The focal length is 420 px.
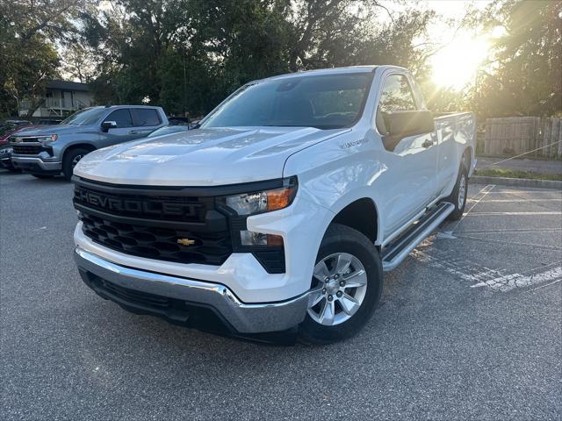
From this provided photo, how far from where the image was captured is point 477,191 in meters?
9.32

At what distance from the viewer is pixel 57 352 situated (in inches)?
118

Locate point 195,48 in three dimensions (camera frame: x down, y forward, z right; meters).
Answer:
(-7.70, 20.19, -4.07)

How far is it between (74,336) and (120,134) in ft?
31.6

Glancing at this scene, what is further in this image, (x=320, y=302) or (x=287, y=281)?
(x=320, y=302)

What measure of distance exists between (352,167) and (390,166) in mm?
672

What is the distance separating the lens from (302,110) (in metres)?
3.74

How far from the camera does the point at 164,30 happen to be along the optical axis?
22500 millimetres

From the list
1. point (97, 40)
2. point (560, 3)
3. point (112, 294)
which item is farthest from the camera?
point (97, 40)

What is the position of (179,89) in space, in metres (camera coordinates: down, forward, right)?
(-6.44, 22.48, -5.37)

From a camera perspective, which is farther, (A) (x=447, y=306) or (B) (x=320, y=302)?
(A) (x=447, y=306)

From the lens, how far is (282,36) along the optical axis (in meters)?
16.5

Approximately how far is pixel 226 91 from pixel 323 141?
16.1 meters

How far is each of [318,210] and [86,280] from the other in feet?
5.79

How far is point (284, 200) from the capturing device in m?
2.35

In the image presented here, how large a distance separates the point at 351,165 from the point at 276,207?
0.80m

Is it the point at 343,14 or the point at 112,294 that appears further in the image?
the point at 343,14

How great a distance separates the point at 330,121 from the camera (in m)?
3.41

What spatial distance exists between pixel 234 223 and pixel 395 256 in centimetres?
181

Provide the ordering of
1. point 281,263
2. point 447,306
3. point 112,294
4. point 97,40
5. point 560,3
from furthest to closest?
point 97,40, point 560,3, point 447,306, point 112,294, point 281,263

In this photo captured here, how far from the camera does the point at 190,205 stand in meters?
2.33

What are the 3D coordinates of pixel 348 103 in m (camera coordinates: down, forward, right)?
(-0.91, 3.58, 0.57)

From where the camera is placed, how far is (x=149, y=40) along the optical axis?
2573 cm
